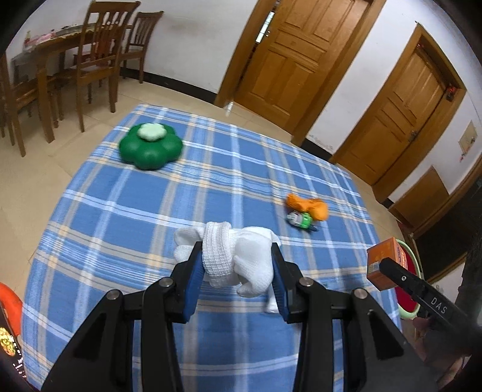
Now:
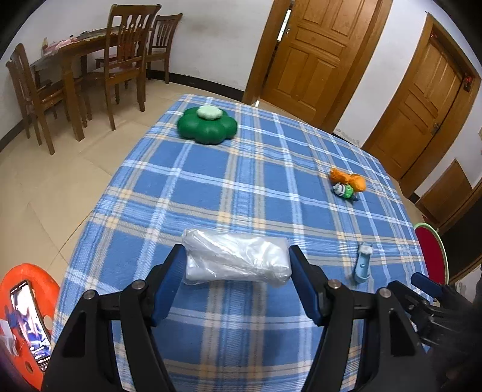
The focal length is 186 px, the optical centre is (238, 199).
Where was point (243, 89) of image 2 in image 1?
[216, 91]
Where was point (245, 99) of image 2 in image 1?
[217, 102]
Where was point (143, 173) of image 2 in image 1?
[80, 207]
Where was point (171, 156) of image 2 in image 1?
[108, 185]
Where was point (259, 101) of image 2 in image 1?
[232, 104]
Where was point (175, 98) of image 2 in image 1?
[147, 99]
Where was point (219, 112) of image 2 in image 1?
[161, 132]
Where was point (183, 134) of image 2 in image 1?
[123, 157]
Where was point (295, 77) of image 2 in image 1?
[270, 80]
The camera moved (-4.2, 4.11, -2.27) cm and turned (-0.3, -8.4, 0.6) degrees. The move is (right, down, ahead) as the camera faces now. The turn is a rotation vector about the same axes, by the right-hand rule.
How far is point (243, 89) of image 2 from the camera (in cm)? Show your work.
In image 1: (216, 91)
Lens distortion: too large to triangulate
Depth ~ 168.9 cm
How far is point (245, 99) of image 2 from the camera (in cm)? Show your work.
In image 1: (217, 102)
Lens distortion: too large to triangulate
Depth ~ 174.9 cm
